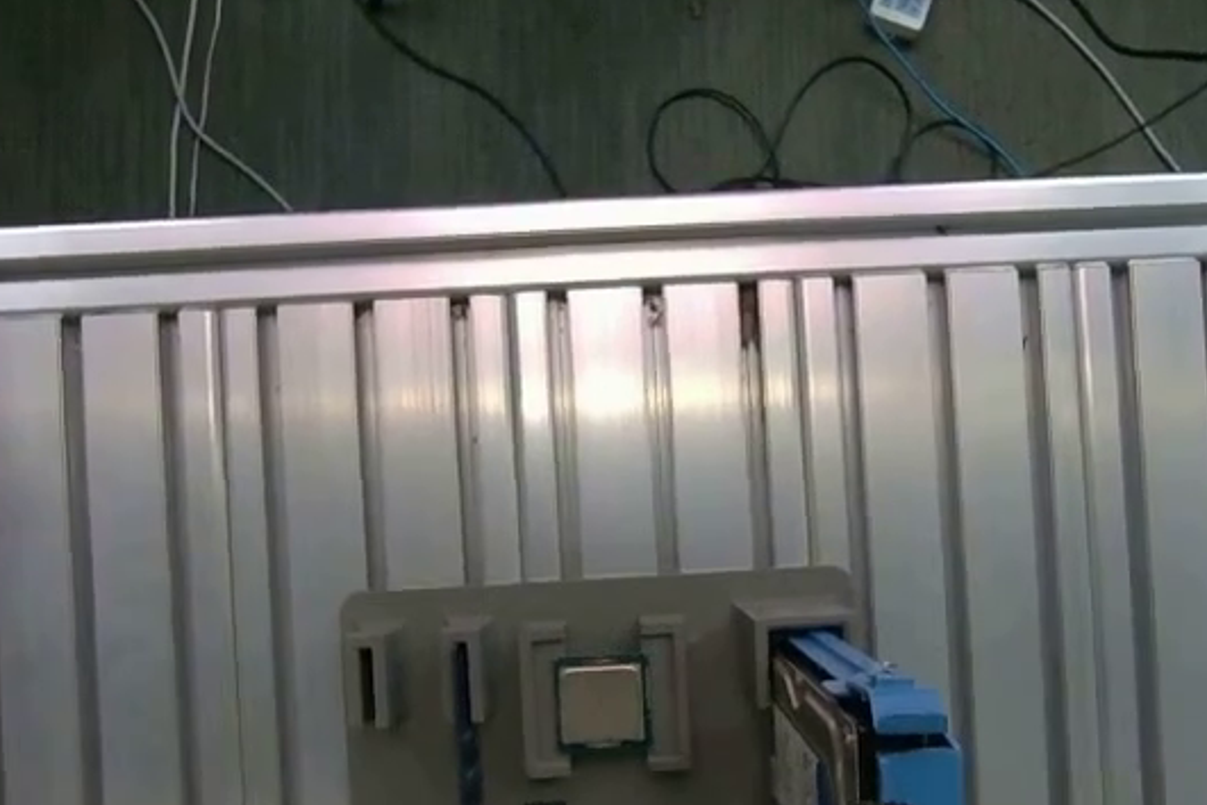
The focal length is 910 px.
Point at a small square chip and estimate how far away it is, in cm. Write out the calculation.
Pixel: (601, 706)
Edge pixels: (602, 660), (602, 747)
Size in the image = 747 − 660 = 87 px
Actual size ≈ 3.4 cm
Distance from the camera = focal length × actual size ÷ size in the image = 910 × 3.4 ÷ 87 = 35.6 cm
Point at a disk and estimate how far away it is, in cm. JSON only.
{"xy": [805, 787], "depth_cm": 27.7}
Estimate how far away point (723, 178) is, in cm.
122.6
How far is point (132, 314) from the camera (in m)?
0.369
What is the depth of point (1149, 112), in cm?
125.6
